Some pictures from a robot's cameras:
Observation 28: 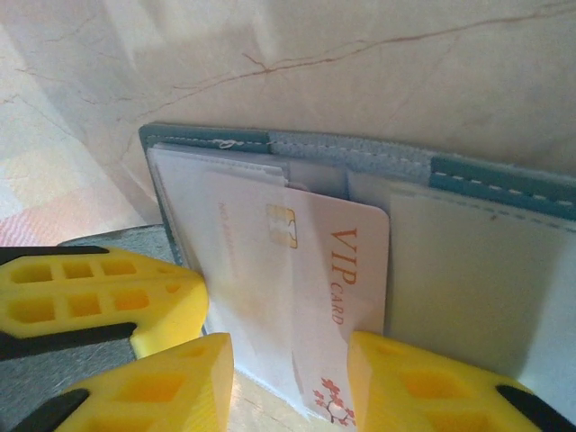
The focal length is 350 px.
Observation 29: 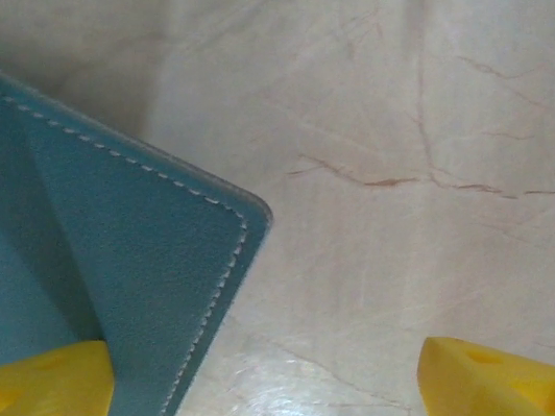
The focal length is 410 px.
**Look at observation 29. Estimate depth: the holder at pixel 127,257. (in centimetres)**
7.8

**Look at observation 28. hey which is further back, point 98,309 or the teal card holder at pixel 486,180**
point 98,309

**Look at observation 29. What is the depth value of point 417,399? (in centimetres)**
14.1

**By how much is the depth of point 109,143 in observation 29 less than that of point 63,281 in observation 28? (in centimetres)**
3.1

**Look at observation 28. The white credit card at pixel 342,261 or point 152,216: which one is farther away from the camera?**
point 152,216

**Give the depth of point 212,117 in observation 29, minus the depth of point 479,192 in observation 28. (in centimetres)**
2.5

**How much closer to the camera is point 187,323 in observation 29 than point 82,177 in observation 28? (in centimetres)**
9.8

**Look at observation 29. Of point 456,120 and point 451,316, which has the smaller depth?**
point 456,120

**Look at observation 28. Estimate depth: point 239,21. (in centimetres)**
8.2

